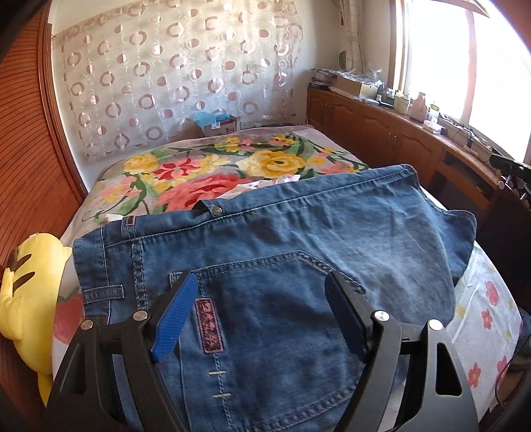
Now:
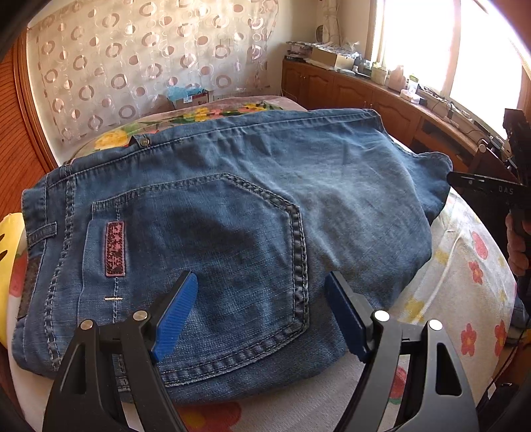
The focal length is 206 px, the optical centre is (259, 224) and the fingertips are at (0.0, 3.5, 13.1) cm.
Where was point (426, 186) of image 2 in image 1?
[453, 248]
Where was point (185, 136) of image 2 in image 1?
[256, 207]
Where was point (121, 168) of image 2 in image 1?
[193, 236]
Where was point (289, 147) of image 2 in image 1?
[346, 217]
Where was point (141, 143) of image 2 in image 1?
[214, 212]
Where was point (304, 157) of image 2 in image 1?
[360, 229]
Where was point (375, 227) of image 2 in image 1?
[418, 300]
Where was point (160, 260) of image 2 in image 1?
[257, 338]
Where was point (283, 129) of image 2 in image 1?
[340, 197]
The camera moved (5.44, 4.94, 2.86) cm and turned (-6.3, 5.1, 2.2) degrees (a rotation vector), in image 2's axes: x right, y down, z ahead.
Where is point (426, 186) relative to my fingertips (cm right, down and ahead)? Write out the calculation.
Match in image 1: (453, 248)
Lens distortion: too large to triangulate
Depth ≈ 19.1 cm
Right of the camera ≈ 20.8 cm
Down from the camera ≈ -4.7 cm
Offset = (right, down, depth) − fingertips = (20.8, -4.7, 19.1) − (0.0, 3.5, 13.1) = (20.8, -8.2, 6.0) cm
Between the fingers? no
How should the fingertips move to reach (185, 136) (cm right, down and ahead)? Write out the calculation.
Match in image 1: (256, 207)
Lens distortion: too large to triangulate
Depth ≈ 19.6 cm
Right of the camera ≈ -8.0 cm
Down from the camera ≈ -9.4 cm
Offset = (right, down, depth) − fingertips = (-8.0, -9.4, 19.6) − (0.0, 3.5, 13.1) = (-8.0, -12.9, 6.5) cm
Between the fingers? no
